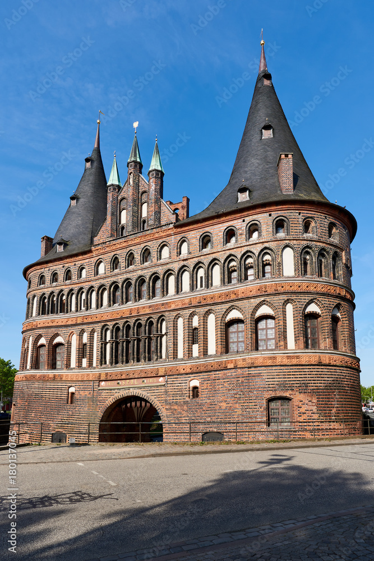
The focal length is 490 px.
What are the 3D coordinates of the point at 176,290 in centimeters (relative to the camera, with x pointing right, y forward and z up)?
(-51, 2484, -50)

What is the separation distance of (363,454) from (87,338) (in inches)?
708

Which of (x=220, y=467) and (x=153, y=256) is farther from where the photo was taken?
(x=153, y=256)

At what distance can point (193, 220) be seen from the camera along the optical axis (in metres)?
24.7

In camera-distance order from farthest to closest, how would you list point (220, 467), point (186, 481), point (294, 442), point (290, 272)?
point (290, 272)
point (294, 442)
point (220, 467)
point (186, 481)

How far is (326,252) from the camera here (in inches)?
883

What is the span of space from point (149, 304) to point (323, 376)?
32.3 ft

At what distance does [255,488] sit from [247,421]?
10.7m

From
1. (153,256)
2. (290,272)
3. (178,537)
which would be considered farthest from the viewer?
(153,256)

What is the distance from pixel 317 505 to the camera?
796 cm

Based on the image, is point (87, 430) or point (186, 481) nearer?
point (186, 481)

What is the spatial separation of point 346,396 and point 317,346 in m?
2.37

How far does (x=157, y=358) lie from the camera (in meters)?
24.8

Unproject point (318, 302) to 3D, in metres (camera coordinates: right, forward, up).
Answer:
(5.76, 21.39, -0.97)

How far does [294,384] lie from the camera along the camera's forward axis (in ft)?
65.7

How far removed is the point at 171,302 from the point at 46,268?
10709mm

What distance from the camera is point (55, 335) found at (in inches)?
1168

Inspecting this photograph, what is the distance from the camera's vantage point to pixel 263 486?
9578 millimetres

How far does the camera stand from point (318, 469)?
11.3 metres

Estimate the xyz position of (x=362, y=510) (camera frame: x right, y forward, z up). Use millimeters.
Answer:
(2700, 7496, -3533)

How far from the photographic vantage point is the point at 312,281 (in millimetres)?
21484

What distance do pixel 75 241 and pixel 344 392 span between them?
62.1 feet
